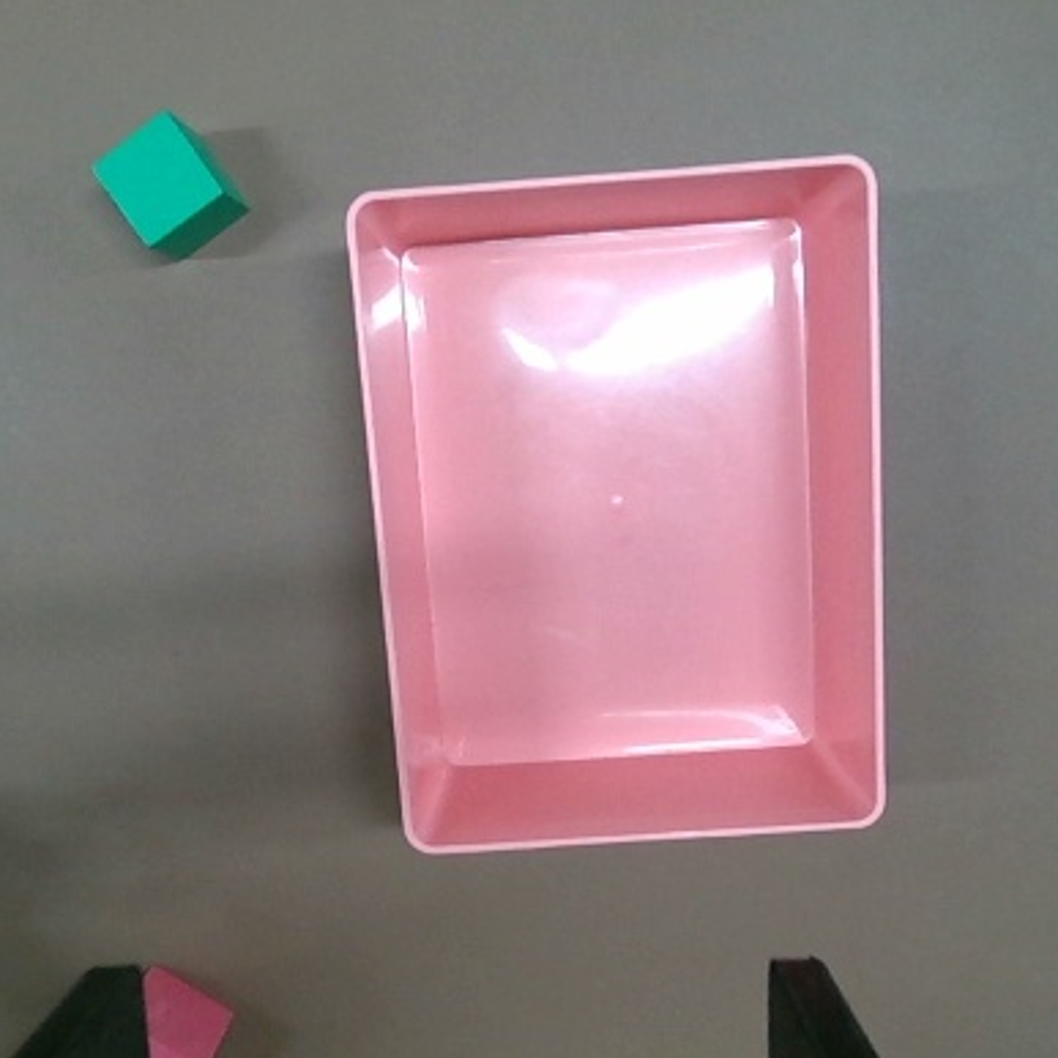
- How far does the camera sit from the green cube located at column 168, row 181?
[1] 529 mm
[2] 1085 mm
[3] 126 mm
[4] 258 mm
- [1] 529 mm
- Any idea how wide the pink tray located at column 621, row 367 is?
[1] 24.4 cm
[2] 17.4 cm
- [1] 24.4 cm
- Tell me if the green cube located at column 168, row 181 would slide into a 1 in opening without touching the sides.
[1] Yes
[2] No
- [2] No
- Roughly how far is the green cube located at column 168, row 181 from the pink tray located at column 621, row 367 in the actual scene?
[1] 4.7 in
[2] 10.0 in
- [2] 10.0 in
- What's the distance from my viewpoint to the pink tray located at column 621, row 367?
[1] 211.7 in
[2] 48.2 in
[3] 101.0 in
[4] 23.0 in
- [4] 23.0 in
